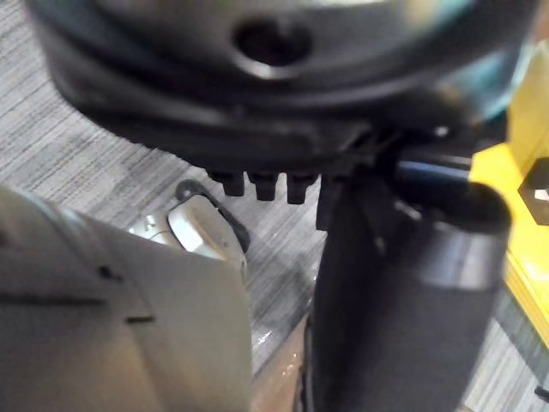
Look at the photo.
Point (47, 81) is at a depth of 45.4 centimeters.
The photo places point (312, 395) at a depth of 8.2 centimeters.
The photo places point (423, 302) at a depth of 4.8 centimeters.
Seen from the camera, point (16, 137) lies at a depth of 44.8 centimeters.
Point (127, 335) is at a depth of 9.5 centimeters.
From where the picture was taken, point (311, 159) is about 6.2 centimeters away.
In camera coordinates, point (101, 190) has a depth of 49.2 centimeters.
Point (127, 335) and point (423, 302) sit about 10.0 centimeters from each other.
